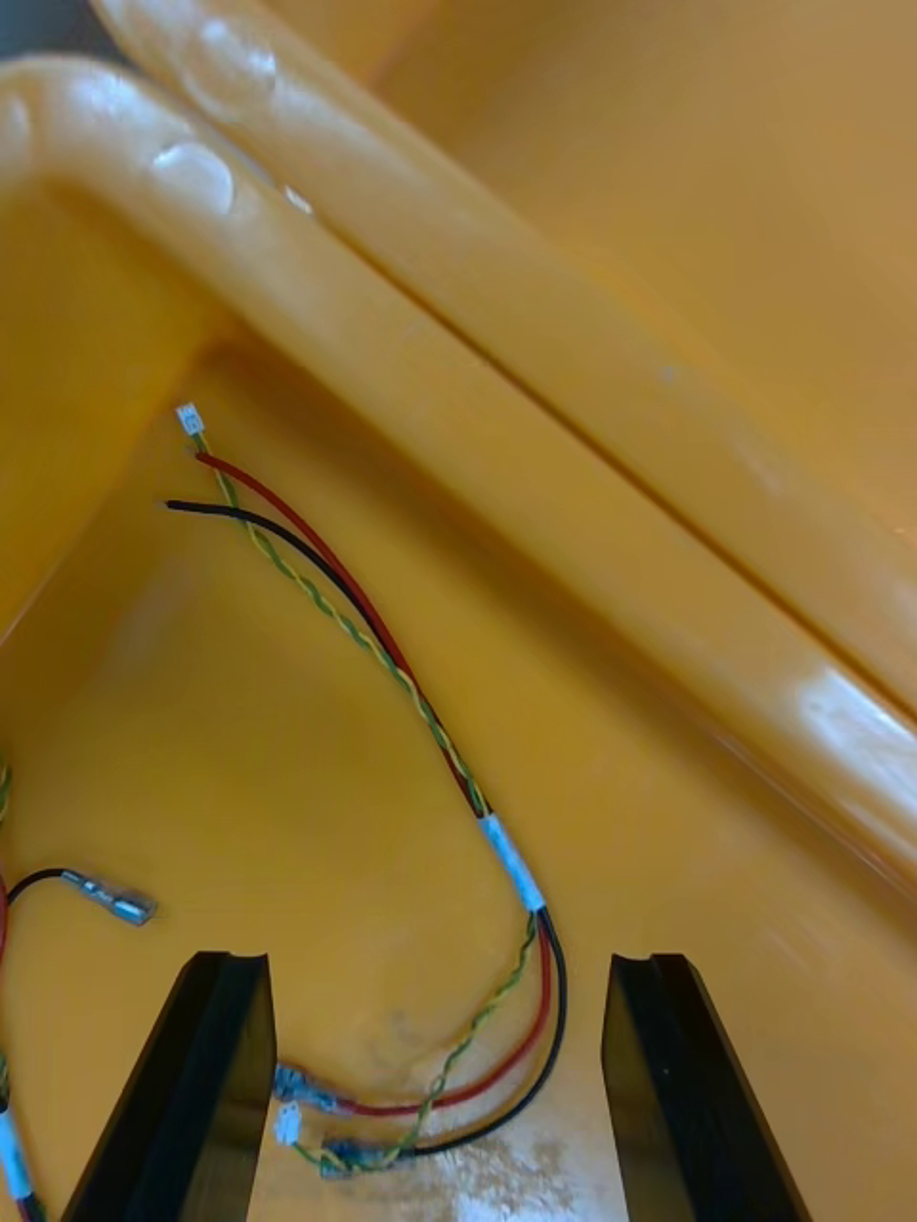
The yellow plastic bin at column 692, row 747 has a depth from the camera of 162 mm.
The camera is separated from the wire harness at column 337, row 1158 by 179 mm.
